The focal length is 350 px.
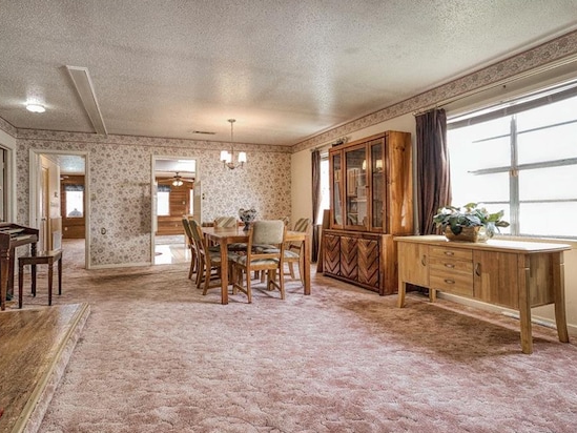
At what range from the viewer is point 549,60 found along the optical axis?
3.02m

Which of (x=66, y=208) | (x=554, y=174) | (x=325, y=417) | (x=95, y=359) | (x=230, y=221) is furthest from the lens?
(x=66, y=208)

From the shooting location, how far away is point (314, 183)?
661 centimetres

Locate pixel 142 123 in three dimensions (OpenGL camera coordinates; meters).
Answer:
(-2.33, 1.48, -5.63)

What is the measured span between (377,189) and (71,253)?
25.0 ft

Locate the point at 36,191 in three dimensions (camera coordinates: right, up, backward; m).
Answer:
(-4.27, 0.42, -5.97)

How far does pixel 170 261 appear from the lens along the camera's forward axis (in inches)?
281

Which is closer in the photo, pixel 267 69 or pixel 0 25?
pixel 0 25

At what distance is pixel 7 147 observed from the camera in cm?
549

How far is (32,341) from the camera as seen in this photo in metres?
2.36

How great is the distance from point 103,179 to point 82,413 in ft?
17.8

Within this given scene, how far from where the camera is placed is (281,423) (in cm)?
167

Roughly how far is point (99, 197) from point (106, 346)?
4451 mm

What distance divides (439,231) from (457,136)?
1113 millimetres

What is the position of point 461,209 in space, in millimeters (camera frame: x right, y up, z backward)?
(1643, 65, -3359)

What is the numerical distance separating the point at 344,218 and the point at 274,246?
111cm

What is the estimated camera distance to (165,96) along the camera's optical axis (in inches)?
169

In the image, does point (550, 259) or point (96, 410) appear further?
point (550, 259)

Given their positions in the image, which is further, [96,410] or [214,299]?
[214,299]

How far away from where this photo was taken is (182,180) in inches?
496

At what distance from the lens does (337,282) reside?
4979 mm

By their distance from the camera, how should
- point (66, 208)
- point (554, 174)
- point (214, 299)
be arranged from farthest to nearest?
point (66, 208) → point (214, 299) → point (554, 174)

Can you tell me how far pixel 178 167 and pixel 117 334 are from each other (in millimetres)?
8449
